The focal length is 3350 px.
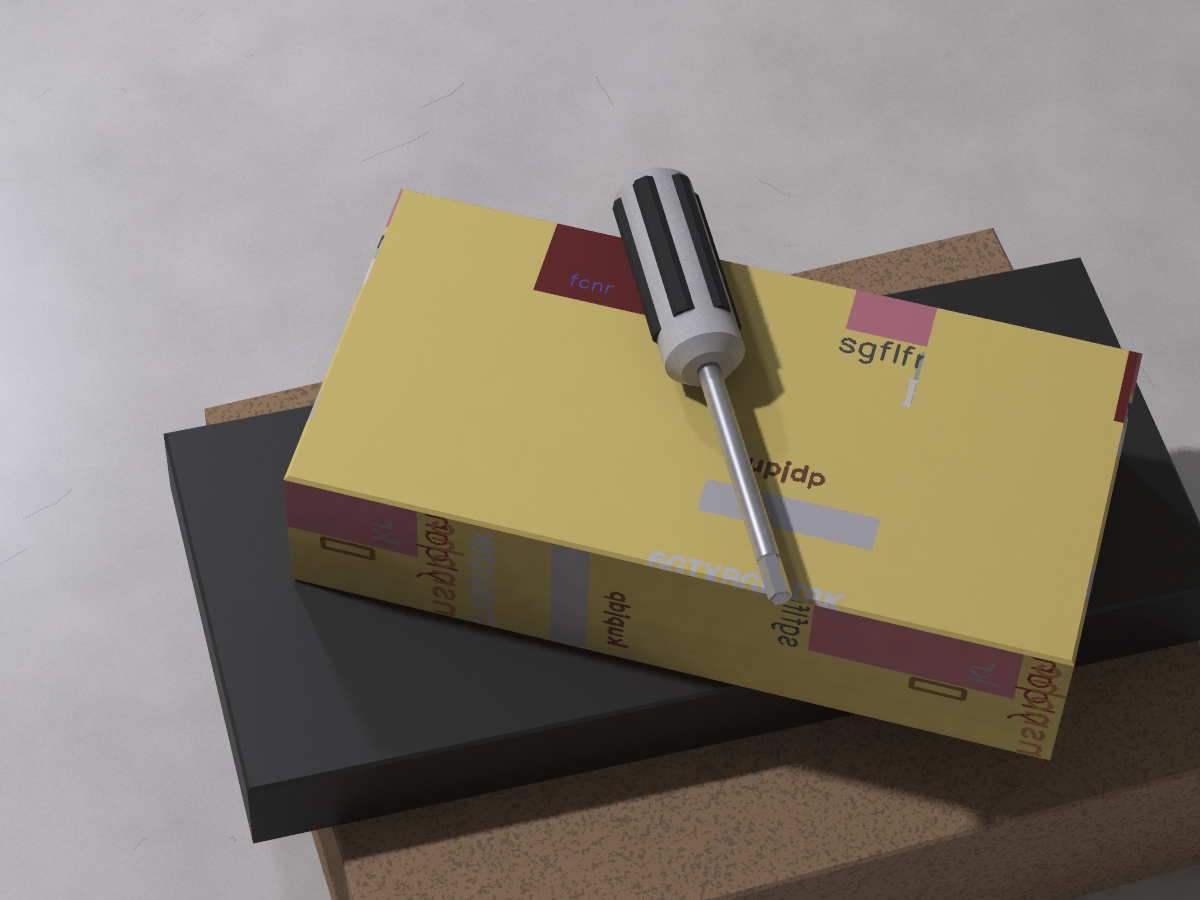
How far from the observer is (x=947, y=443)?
0.725 meters

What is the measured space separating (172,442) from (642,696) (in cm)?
12.7

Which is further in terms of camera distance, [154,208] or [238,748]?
[154,208]

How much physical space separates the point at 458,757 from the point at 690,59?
283 mm

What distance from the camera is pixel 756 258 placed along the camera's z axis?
0.897m

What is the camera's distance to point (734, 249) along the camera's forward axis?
2.947ft

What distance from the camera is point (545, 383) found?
2.401 ft

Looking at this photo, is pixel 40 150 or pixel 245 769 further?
pixel 40 150

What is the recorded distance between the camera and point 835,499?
715 mm

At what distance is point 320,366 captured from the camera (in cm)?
87.1

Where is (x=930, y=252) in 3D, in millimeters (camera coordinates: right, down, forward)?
(83, -49, 838)

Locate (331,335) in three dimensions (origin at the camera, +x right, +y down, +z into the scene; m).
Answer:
(-0.070, -0.030, 0.877)

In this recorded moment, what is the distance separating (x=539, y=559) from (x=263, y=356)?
0.597ft

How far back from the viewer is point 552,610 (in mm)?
728

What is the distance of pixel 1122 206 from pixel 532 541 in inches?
10.61

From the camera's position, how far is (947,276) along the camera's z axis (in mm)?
833

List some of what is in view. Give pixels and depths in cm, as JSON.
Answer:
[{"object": "screwdriver", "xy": [695, 327], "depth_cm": 71.9}]

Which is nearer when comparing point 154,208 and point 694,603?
point 694,603
